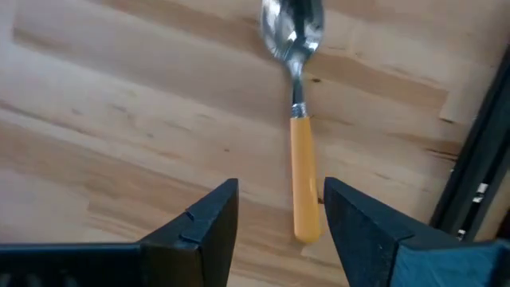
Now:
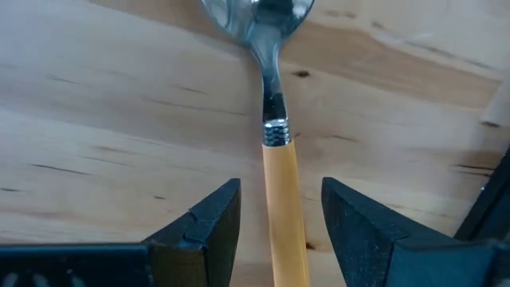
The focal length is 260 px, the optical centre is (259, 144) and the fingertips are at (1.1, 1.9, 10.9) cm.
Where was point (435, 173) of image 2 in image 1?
[412, 153]
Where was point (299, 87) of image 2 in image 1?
[314, 88]
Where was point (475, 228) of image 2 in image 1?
[448, 200]
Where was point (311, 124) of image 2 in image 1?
[321, 111]
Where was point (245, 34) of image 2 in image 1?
[284, 55]
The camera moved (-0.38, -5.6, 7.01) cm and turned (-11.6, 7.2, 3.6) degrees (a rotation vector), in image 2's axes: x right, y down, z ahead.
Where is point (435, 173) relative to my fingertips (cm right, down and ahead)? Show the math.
Same point in image 1: (412, 153)
Lens distortion: small
Corrected for the turn = (412, 153) rotated by (11.6, -7.2, -3.6) degrees = (372, 93)
Shift in y = 93 − 173 = -80 px
Pixels from centre = 93 − 144 = -51 px
Depth = (focal length × move down − pixels from centre × move ahead) / shift = (260 × (-5.6) − (-51) × 7.01) / (-80) = (-1456 − (-357.51)) / (-80) = -1098.49 / (-80) = 13.7 cm
Right of the camera ≈ 9.4 cm
Down from the camera ≈ 1.5 cm
Offset = (right, down, depth) − fingertips = (9.4, 1.5, 13.7) − (1.1, 1.9, 10.9) = (8.3, -0.4, 2.8) cm
Between the fingers? no
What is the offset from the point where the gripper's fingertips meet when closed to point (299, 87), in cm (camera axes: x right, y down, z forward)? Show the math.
Same point in image 1: (314, 88)
Lens distortion: small
Corrected for the turn = (314, 88) rotated by (11.6, -7.2, -3.6) degrees = (278, 29)
Shift in y = 29 − 87 = -58 px
Pixels from centre = 29 − 144 = -115 px
Depth = (focal length × move down − pixels from centre × move ahead) / shift = (260 × (-5.6) − (-115) × 7.01) / (-58) = (-1456 − (-806.15)) / (-58) = -649.85 / (-58) = 11.2 cm
Right of the camera = (x − centre x) × depth / focal length = (299 − 259) × 11.2 / 260 = 1.7 cm
Down from the camera = (y − centre y) × depth / focal length = (87 − 144) × 11.2 / 260 = -2.5 cm
Offset = (right, down, depth) − fingertips = (1.7, -2.5, 11.2) − (1.1, 1.9, 10.9) = (0.6, -4.4, 0.3) cm
Between the fingers? no
